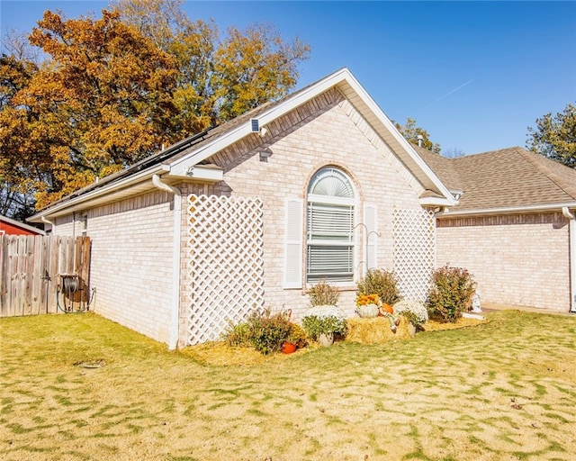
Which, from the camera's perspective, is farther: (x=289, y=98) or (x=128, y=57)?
(x=128, y=57)

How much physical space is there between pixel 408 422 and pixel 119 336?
21.0 feet

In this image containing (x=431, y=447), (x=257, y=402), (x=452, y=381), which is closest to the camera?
(x=431, y=447)

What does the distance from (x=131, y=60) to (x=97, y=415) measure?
21776 millimetres

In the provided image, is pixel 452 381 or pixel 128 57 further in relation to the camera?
pixel 128 57

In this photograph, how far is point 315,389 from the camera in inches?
216

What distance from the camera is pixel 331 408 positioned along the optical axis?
4824 mm

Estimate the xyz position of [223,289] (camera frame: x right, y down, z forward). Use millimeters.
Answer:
(-1220, 1118, 7754)

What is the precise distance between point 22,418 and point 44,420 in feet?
0.92

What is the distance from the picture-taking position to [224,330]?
7.74m

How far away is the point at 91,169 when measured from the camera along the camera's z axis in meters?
24.0

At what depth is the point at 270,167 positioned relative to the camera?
8602mm

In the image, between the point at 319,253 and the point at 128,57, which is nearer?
the point at 319,253

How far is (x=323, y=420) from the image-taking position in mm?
4484

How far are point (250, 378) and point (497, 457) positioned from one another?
328 centimetres

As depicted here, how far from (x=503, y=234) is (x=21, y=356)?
13975mm

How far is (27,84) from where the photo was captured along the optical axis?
75.9 ft

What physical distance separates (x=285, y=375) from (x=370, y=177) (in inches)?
234

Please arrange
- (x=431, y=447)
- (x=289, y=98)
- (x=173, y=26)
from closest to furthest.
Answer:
(x=431, y=447), (x=289, y=98), (x=173, y=26)

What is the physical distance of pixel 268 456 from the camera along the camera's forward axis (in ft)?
12.1

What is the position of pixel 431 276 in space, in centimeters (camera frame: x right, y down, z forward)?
(408, 132, 1161)

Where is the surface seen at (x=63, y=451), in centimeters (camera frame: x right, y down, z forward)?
(-203, 200, 370)

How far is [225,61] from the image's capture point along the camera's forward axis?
87.6 ft
